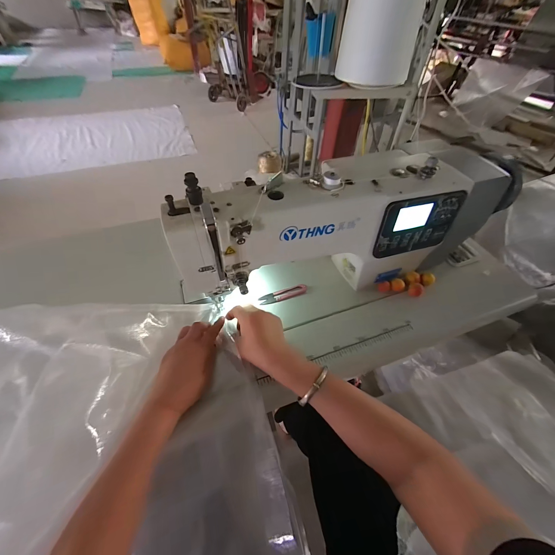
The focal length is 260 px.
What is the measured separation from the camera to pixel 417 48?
0.549 m

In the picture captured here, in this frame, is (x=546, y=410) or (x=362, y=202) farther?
(x=546, y=410)

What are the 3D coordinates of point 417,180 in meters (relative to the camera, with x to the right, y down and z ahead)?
(0.211, -0.146, 0.389)

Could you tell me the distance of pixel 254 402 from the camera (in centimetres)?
38.5

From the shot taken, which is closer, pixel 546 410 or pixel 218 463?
pixel 218 463

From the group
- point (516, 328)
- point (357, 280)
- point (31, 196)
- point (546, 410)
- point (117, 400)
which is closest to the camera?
point (117, 400)

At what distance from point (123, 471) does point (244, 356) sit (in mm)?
187

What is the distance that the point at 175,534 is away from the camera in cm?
31.4

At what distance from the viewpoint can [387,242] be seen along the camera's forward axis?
0.413 m

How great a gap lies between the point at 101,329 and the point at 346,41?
27.70 inches

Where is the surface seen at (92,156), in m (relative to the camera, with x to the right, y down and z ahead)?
(-1.544, -1.006, 2.150)

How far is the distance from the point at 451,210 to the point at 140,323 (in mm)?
514

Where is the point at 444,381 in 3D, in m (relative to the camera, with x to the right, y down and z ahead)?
(0.481, 0.300, 0.745)

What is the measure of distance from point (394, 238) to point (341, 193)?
0.125 metres

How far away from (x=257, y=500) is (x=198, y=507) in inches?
2.97

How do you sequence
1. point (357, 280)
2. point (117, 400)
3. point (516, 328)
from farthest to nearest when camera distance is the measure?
point (516, 328)
point (357, 280)
point (117, 400)

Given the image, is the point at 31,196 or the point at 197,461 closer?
the point at 197,461

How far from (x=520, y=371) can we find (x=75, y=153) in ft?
10.065

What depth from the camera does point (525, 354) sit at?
34.95 inches

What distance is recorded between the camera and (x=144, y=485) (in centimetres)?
29.4

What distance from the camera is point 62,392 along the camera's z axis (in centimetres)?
30.8

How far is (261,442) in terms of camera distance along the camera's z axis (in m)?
0.372

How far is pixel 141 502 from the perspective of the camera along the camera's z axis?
11.25 inches
